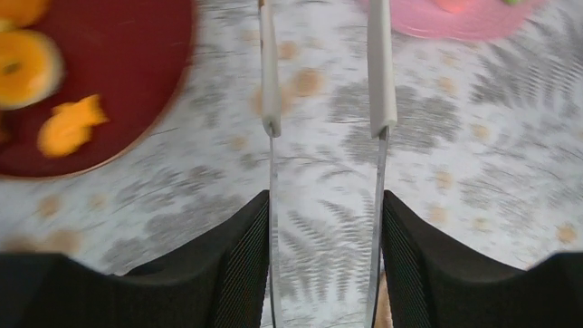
**Question:** If the image were displayed upside down on a monitor, which of the round orange pastry at 19,77 or the orange fish-shaped pastry at 67,128 would a viewer see further up the screen?
A: the round orange pastry
B: the orange fish-shaped pastry
**Answer:** B

**Question:** After exchanging the two side halves of this picture, would the right half contain the round orange pastry at 19,77?
A: no
B: yes
**Answer:** B

